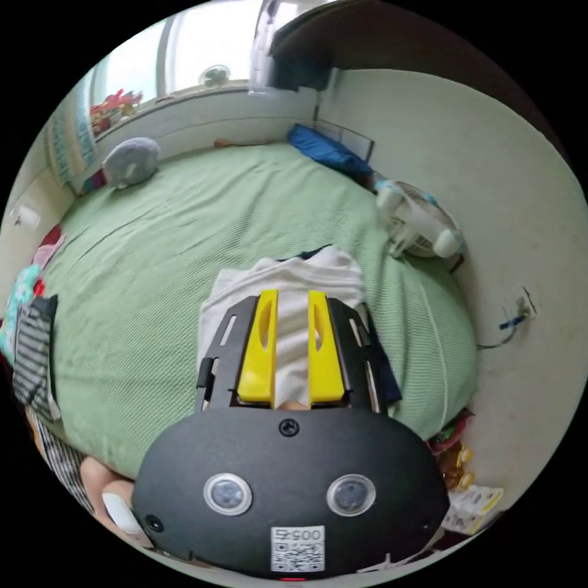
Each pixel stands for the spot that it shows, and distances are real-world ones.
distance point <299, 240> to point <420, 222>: 12in.
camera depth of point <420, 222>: 13in.
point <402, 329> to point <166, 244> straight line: 25in.
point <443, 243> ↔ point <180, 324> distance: 24in.
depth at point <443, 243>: 12in.
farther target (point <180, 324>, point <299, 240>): Point <299, 240>.
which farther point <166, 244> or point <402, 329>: Point <166, 244>.
